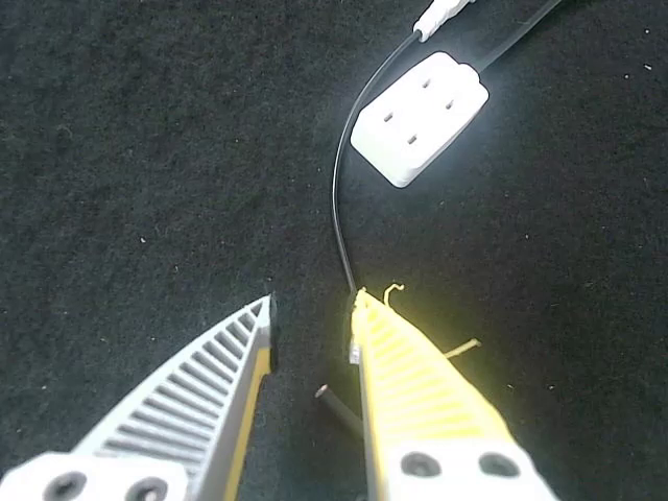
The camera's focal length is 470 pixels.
<question>The spot at x=193, y=264 and the spot at x=607, y=143: which is further from the camera?
A. the spot at x=607, y=143 B. the spot at x=193, y=264</question>
<answer>A</answer>
<question>The spot at x=110, y=425 and the spot at x=620, y=201: which is further from the camera?
A. the spot at x=620, y=201 B. the spot at x=110, y=425</question>
<answer>A</answer>
<question>The spot at x=331, y=283 and the spot at x=626, y=81: which is further from the camera?
A. the spot at x=626, y=81 B. the spot at x=331, y=283</question>
<answer>A</answer>
